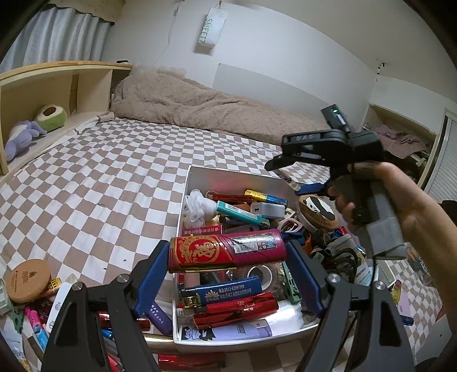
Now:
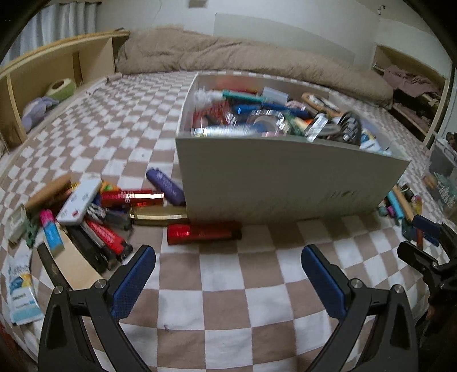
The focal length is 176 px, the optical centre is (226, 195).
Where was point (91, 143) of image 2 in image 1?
[69, 219]
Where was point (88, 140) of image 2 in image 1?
[66, 211]
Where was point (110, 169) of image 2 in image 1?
[90, 270]
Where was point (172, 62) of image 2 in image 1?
[166, 114]
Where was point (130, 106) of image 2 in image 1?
[114, 170]
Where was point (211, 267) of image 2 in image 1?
out of view
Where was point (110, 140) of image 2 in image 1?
[89, 222]
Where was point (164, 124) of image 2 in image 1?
[147, 211]
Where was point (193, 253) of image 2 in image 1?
out of view
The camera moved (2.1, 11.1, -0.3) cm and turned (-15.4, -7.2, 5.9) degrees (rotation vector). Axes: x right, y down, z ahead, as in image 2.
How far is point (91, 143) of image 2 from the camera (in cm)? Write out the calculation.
Match in image 1: (69, 219)
Lens distortion: too large to triangulate
Depth ≈ 26.8 cm
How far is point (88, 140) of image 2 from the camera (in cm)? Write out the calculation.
Match in image 1: (66, 211)
Lens distortion: too large to triangulate
Depth ≈ 27.3 cm
